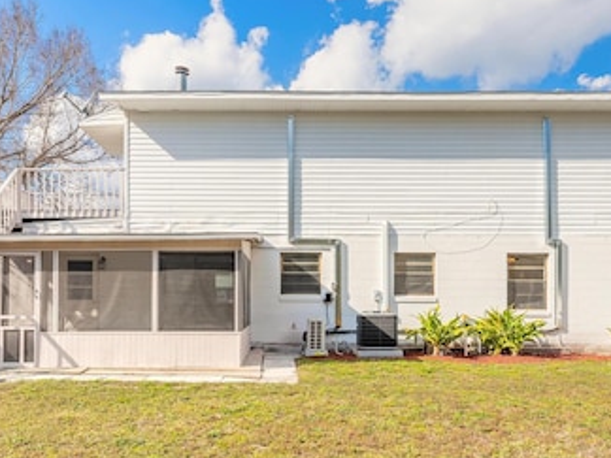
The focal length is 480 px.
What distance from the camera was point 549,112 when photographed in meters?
11.0

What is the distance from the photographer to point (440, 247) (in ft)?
35.2

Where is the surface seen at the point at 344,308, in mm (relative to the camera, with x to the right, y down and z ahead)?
(804, 1740, 10282)

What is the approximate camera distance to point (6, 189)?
990 cm

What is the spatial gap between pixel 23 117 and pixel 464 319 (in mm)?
14396

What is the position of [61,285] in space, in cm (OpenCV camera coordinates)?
(-426, 101, 818)

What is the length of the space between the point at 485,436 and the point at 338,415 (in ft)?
5.10

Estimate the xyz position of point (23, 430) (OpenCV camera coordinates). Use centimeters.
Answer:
(-289, 206, 459)

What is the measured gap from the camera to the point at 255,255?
33.9 ft

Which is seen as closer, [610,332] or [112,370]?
[112,370]

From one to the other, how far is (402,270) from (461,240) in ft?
4.68

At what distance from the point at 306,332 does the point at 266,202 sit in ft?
9.66

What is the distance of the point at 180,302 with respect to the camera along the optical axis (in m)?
8.18

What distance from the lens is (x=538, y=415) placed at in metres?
5.47

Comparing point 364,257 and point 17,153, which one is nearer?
point 364,257

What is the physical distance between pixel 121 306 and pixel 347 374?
4032 millimetres

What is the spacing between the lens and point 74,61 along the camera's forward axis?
16303 mm

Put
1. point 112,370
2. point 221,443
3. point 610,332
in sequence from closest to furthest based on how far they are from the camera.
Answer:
1. point 221,443
2. point 112,370
3. point 610,332

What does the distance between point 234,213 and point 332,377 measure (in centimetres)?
460

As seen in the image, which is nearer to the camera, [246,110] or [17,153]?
[246,110]

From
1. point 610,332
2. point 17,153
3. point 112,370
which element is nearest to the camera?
point 112,370

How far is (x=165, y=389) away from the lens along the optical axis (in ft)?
21.2

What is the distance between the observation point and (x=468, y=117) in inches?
436
